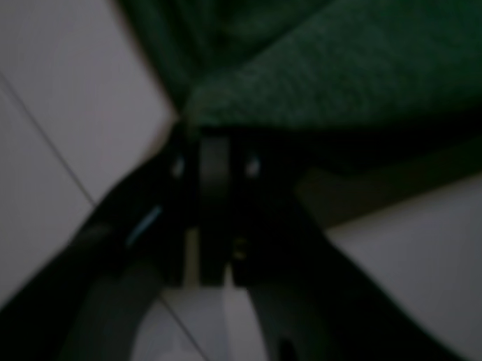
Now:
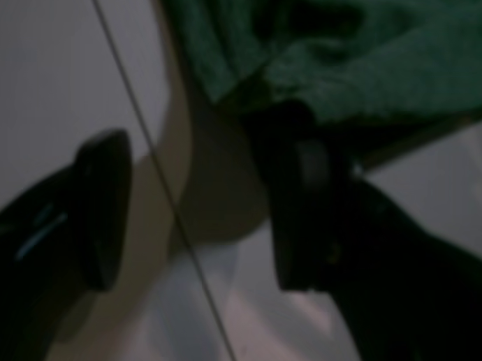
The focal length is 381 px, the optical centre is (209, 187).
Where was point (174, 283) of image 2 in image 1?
out of view
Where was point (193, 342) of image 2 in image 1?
out of view
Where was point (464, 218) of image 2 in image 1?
out of view
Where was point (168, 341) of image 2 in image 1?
out of view
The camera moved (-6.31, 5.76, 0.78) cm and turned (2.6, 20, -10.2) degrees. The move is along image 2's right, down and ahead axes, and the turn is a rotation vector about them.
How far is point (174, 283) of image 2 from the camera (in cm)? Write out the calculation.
Match in image 1: out of view, so can't triangulate
Estimated depth: about 14.5 cm
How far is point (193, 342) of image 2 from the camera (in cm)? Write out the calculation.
Match in image 1: out of view, so can't triangulate
Estimated depth: about 15.0 cm
